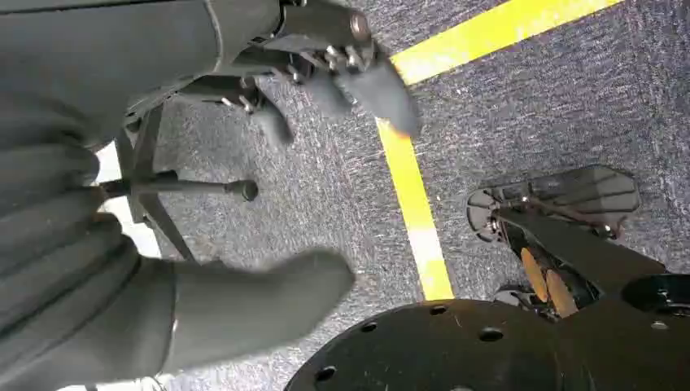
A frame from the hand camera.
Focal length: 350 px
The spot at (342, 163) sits 66 cm from the camera.
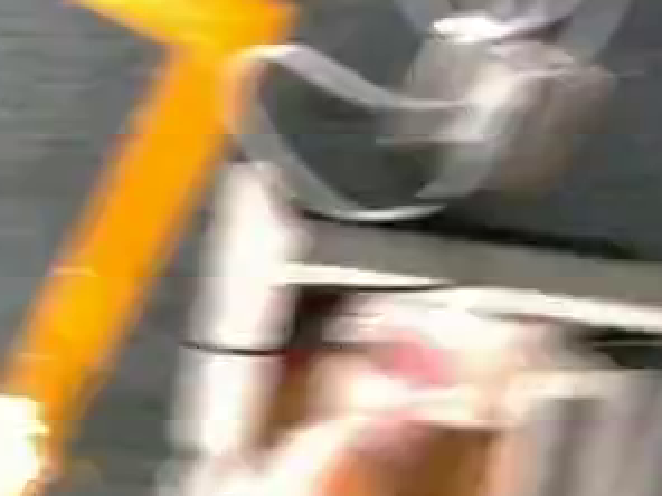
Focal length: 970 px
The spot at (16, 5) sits 60 cm from the camera.
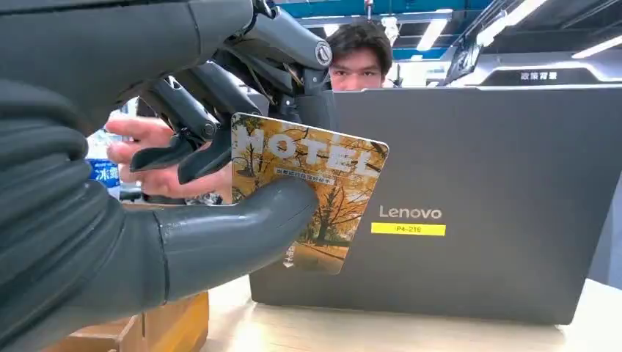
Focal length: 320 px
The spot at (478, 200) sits 30 cm from the camera.
